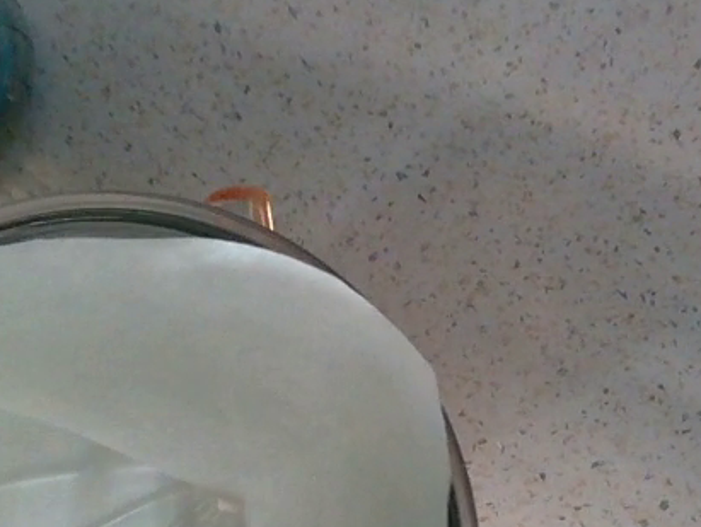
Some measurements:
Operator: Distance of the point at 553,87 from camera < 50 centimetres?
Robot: Yep.
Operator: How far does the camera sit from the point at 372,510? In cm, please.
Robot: ~9.1 centimetres.
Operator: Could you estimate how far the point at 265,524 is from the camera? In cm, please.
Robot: ~9.6 centimetres.
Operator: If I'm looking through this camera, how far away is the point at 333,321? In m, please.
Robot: ~0.093 metres.
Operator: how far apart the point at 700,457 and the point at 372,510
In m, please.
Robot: ~0.200 metres.
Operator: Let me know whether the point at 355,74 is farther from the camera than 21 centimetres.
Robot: Yep.
